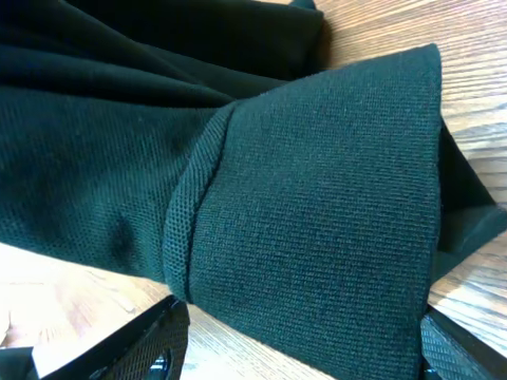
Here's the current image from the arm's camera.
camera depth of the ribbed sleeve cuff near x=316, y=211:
8.8 cm.
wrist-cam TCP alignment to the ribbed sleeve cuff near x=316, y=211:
Right: 0.6 cm; up: 2.9 cm.
